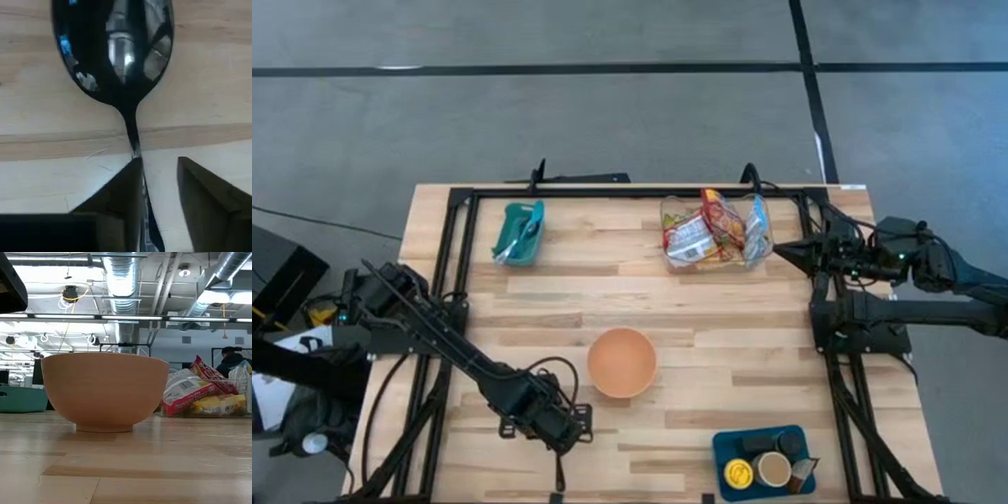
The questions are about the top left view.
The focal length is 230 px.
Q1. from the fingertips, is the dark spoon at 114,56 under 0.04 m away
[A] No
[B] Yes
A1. [A]

